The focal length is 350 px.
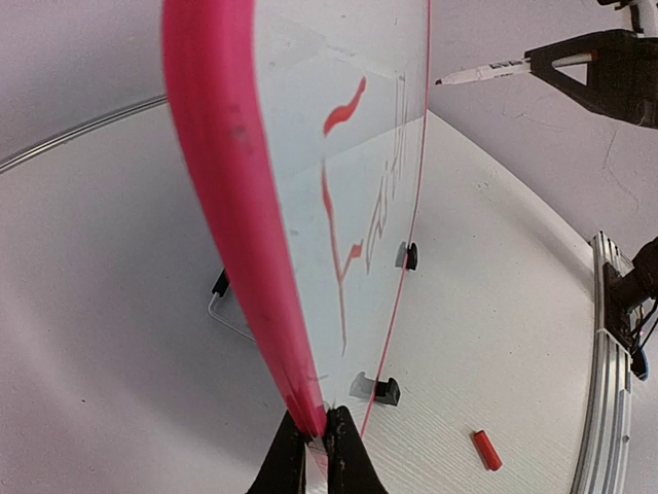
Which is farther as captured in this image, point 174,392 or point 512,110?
point 512,110

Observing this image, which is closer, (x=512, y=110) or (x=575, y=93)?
(x=575, y=93)

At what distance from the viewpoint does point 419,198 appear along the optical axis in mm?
470

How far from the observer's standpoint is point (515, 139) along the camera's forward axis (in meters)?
0.636

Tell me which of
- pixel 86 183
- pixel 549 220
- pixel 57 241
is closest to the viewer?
pixel 57 241

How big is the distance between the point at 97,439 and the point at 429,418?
0.875 feet

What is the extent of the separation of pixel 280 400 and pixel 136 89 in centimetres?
44.6

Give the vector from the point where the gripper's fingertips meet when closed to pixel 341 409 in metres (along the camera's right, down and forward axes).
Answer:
(0.006, -0.006, -0.006)

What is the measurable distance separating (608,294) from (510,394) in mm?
352

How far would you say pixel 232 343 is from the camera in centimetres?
26.4

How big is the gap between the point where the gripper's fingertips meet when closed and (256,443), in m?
0.165

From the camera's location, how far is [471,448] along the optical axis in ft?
0.857

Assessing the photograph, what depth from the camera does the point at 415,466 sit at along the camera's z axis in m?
0.240

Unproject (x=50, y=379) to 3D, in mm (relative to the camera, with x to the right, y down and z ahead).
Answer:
(-199, 102, 192)

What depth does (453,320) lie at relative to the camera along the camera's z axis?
351mm

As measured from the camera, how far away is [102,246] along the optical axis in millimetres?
275

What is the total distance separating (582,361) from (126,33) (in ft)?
2.478

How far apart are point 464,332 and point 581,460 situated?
232mm

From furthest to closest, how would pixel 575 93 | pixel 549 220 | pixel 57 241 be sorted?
pixel 549 220 > pixel 57 241 > pixel 575 93

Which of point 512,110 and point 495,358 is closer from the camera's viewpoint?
point 495,358

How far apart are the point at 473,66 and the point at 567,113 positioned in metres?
0.215

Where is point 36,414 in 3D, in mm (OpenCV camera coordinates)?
(-203, 124, 172)

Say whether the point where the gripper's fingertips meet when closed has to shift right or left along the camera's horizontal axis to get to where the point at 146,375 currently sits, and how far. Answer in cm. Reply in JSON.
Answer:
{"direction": "left", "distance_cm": 12.9}

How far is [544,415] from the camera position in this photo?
304 mm

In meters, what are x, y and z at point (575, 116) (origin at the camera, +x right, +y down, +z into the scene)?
(0.502, -0.243, 0.533)

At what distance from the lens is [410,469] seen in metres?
0.237

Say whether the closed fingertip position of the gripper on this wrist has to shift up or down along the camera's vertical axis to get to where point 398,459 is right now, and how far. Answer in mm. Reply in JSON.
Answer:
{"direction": "down", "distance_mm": 125}
